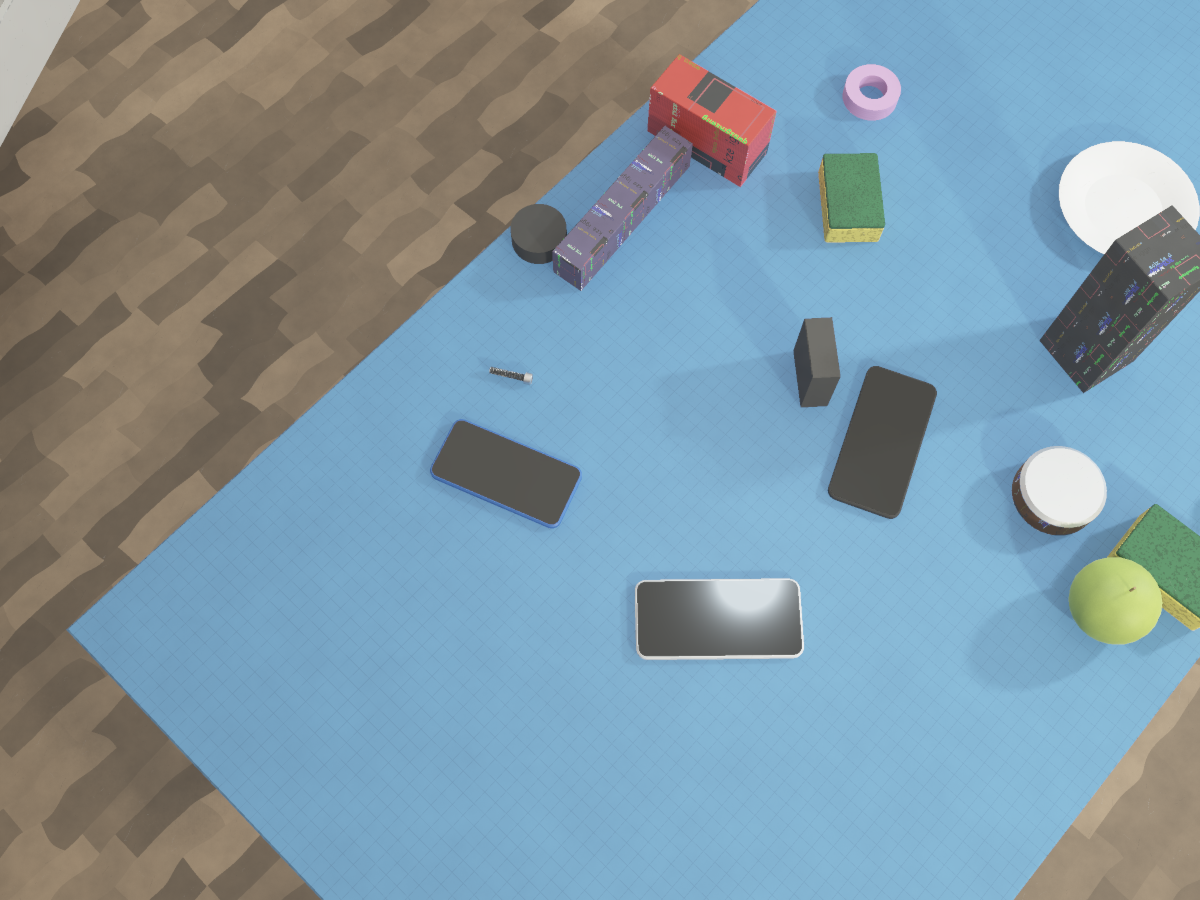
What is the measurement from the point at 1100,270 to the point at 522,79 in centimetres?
127.6

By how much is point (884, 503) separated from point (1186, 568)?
0.946ft

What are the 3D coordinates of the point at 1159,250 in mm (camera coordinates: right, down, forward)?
(503, -179, 1154)

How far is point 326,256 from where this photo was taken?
2094mm

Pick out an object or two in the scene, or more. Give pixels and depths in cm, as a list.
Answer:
- bolt (513,375): 132.4 cm
- can (1059,490): 125.7 cm

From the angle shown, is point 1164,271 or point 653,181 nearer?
point 1164,271

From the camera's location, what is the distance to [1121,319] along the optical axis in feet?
3.971

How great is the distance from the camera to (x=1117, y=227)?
139.9cm

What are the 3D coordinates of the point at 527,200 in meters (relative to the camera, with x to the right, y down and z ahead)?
(-0.121, -0.415, 2.135)

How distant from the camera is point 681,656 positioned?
122.2 centimetres

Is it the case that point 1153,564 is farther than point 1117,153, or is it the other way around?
point 1117,153

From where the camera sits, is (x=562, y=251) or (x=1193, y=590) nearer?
(x=1193, y=590)

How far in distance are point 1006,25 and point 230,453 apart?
4.094 ft

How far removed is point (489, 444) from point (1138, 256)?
63.5cm

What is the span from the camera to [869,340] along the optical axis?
135.2 cm

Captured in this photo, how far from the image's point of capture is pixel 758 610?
123.8 cm

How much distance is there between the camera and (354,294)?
81.47 inches

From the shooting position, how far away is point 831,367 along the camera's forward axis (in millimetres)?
1257
